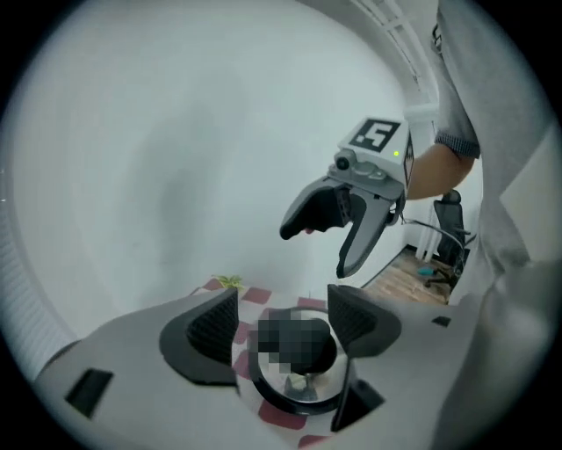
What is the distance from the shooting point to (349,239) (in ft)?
0.35

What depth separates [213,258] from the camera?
1.578 ft

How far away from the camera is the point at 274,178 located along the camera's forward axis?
20.59 inches

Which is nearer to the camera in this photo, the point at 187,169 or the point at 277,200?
the point at 187,169

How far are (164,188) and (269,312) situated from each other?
51.4cm

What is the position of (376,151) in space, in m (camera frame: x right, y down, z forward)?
(0.094, -0.071, 0.106)

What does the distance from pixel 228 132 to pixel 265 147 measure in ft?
0.49

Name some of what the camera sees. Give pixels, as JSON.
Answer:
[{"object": "lid", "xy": [299, 386]}]

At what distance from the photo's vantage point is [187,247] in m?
0.43

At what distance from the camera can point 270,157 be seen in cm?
49.7

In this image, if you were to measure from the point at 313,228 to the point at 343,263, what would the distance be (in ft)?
0.31

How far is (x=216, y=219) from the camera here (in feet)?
1.51

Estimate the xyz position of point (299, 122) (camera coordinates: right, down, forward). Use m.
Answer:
(0.078, -0.455, 0.510)

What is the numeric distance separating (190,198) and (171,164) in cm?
13.2

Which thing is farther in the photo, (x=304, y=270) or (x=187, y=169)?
(x=304, y=270)

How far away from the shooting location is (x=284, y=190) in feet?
1.82

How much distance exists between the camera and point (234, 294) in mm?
76

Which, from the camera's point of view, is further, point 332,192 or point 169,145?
point 169,145
